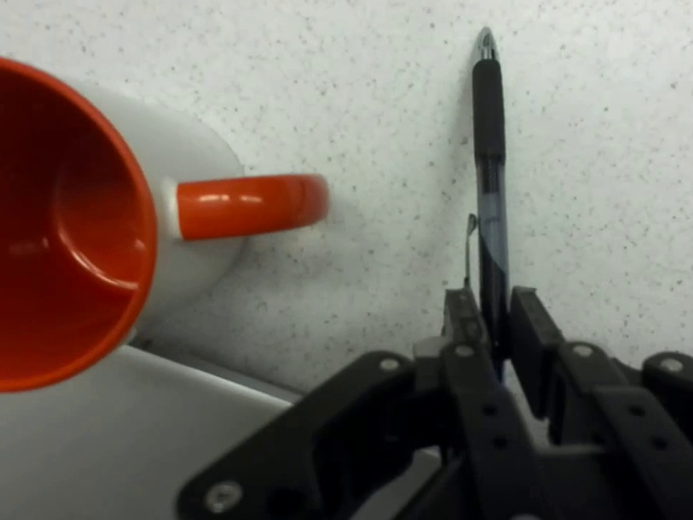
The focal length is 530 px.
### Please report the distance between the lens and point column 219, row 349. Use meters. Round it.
0.24 m

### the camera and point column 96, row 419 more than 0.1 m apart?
yes

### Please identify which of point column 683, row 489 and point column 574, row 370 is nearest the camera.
point column 683, row 489

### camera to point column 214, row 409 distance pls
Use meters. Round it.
0.23 m

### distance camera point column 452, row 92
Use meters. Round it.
0.21 m

